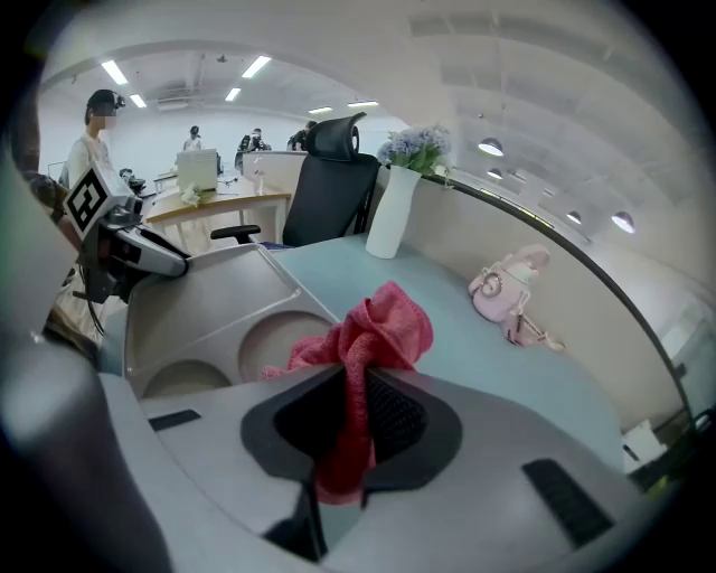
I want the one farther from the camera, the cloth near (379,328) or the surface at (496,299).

The surface at (496,299).

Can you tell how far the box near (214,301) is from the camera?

15.5 centimetres.

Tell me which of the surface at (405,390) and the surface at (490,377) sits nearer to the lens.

The surface at (405,390).

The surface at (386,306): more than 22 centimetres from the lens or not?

No.

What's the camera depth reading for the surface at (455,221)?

44.2 centimetres.

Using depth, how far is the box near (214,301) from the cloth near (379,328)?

18.4 centimetres.

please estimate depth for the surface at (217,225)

195.2 centimetres.

